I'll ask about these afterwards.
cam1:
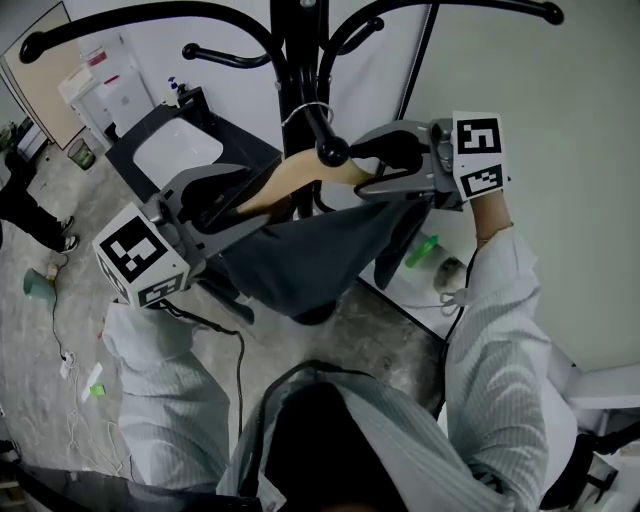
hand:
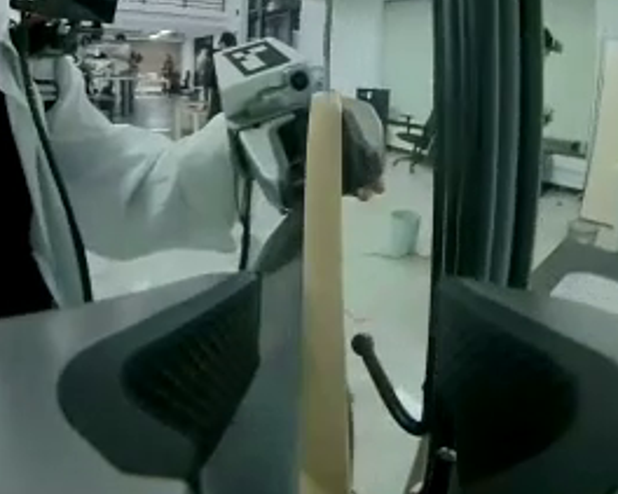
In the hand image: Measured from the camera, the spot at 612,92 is 257 cm away.
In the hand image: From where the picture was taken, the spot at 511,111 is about 12 cm away.
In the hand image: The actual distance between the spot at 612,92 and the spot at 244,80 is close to 405 cm.
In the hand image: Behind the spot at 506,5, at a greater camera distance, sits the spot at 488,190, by 4 cm.
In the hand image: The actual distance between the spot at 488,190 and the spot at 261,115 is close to 21 cm.
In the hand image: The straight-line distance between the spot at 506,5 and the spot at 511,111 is 4 cm.
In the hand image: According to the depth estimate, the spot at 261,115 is 29 cm from the camera.
